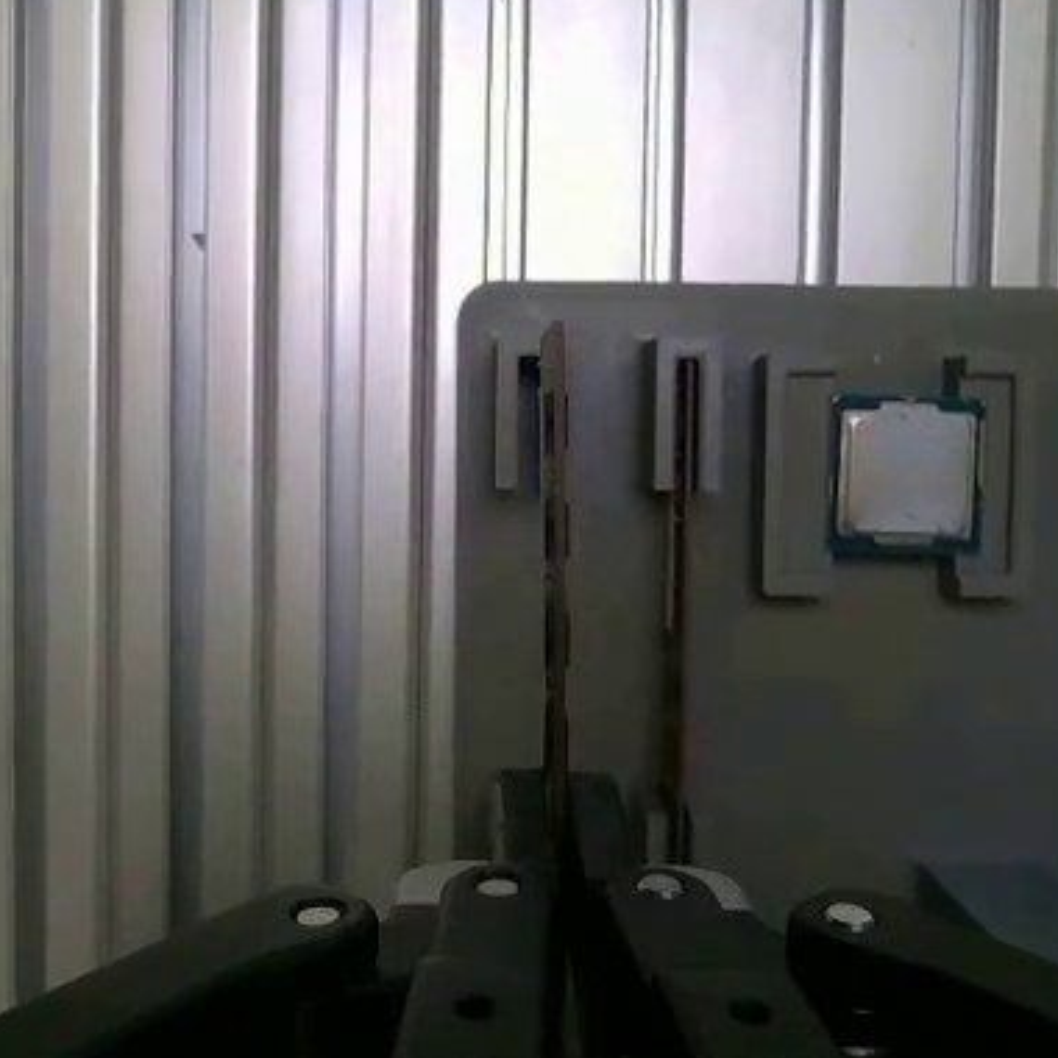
**Question:** Edge to edge, how wide is the square silver processor? Measure in m.
**Answer:** Around 0.033 m.

**Question:** Quick one: depth of the square silver processor? Measure in m.
**Answer:** Around 0.256 m.

